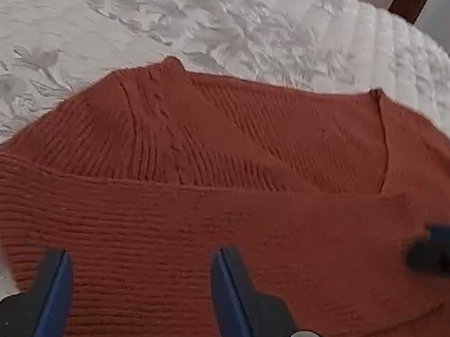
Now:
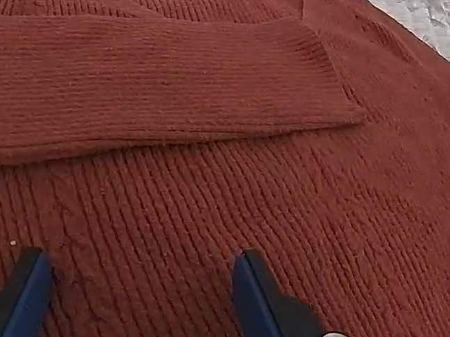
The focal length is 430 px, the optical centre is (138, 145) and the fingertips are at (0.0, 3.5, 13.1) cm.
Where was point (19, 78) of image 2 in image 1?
[184, 270]
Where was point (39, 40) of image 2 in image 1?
[195, 221]
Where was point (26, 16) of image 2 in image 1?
[173, 177]
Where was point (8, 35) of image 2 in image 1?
[164, 211]
